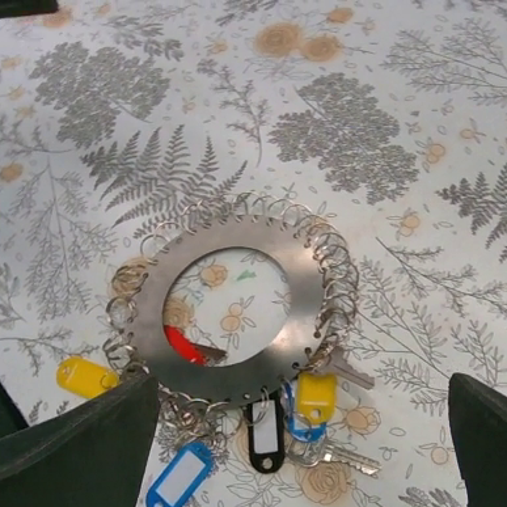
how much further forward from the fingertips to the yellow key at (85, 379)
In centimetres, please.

~10.4cm

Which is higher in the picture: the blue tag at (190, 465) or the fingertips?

the fingertips

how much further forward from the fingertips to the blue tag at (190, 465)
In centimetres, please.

~4.6cm

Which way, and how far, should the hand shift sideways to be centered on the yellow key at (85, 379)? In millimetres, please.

left by 143mm

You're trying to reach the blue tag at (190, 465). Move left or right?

left

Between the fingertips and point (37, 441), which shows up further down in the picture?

point (37, 441)

